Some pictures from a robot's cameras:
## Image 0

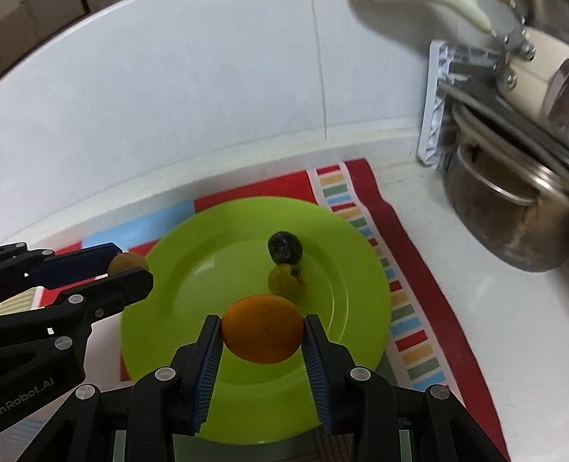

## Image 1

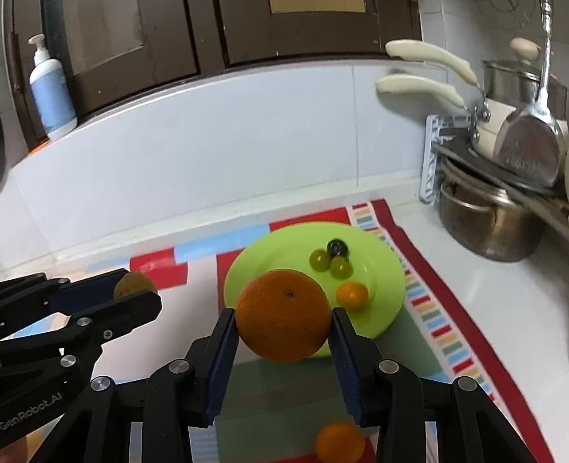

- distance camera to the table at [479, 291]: 28.5 cm
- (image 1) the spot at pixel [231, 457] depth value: 17.7 cm
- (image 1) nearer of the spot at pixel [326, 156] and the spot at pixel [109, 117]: the spot at pixel [109, 117]
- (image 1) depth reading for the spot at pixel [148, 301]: 13.0 cm
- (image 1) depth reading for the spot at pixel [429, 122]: 36.7 cm
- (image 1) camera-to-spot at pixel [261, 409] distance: 21.7 cm
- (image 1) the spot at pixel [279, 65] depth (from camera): 36.2 cm
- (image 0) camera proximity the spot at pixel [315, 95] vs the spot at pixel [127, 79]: the spot at pixel [127, 79]
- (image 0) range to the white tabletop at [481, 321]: 18.2 cm
